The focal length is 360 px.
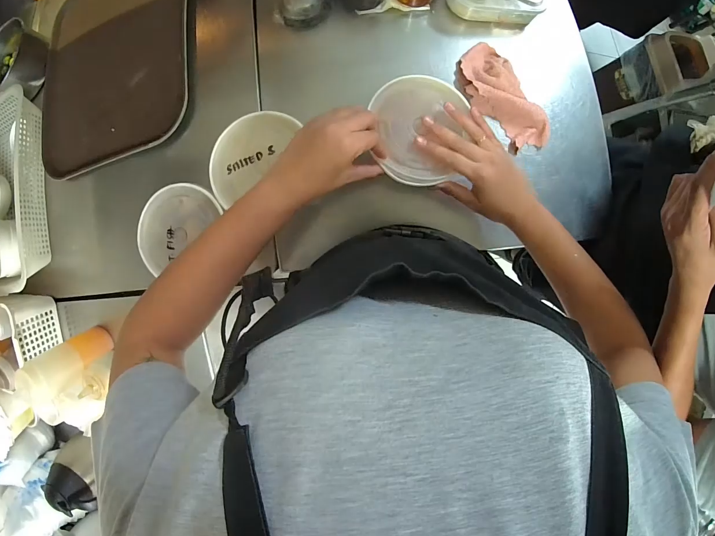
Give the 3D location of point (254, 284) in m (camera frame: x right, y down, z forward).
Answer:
(-0.065, 0.010, 0.217)

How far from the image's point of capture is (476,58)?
1.493ft

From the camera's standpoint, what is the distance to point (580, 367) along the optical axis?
0.546ft

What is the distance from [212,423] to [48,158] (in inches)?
26.25

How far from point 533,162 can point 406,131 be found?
23.0 cm

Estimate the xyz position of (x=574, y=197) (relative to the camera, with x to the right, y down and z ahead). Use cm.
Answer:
(35.2, -11.0, 49.0)

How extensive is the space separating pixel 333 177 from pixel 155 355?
0.244 m

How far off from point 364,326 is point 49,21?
90.7cm

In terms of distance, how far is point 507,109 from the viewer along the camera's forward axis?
442 millimetres

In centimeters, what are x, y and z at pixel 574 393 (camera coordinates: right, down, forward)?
(11.6, 6.7, 15.6)

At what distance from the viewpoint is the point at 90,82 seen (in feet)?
1.472

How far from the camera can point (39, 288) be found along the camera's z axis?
18.44 inches

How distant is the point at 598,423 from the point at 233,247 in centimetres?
33.2

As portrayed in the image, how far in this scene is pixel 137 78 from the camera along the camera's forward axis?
0.455 meters

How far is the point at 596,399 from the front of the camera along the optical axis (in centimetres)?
15.6

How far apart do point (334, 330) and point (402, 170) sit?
0.263 m

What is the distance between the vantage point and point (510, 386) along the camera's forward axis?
0.164 meters

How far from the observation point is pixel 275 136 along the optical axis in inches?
15.91
